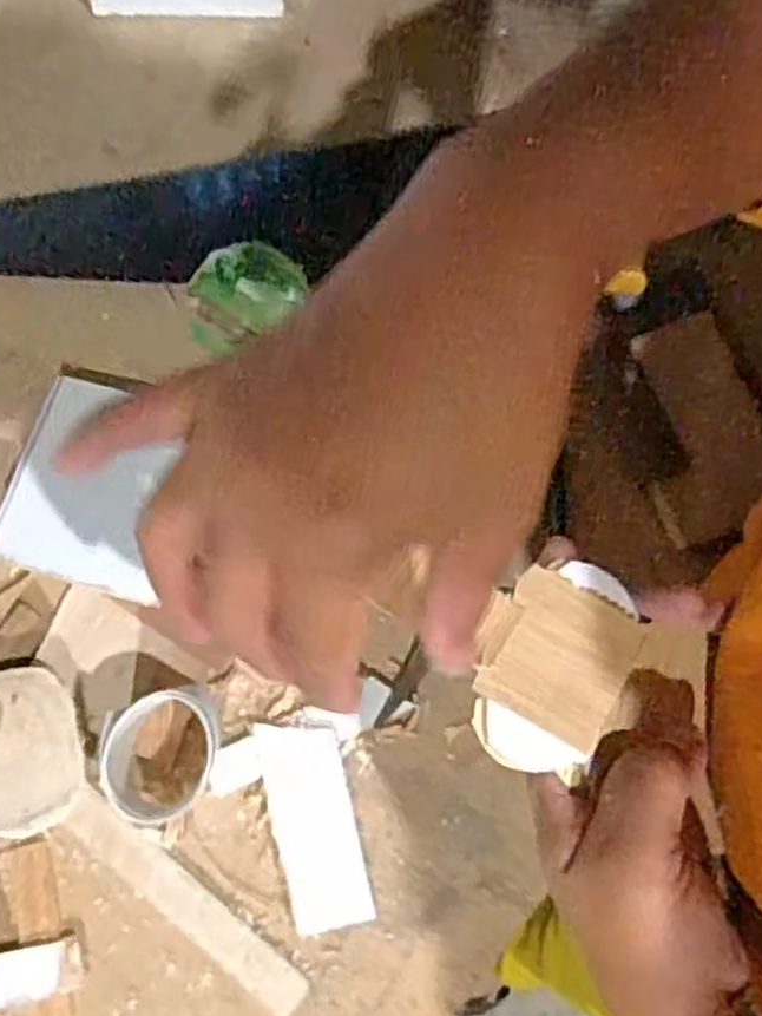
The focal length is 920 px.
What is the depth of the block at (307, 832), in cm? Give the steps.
Endpoints: (289, 725), (335, 932)
Real span ≈ 9.8 cm
Span in the image = √((335 - 289)² + (932 - 725)²) = 212 px
Depth = focal length · real span / span in the image = 920 · 9.8 / 212 = 42.5 cm
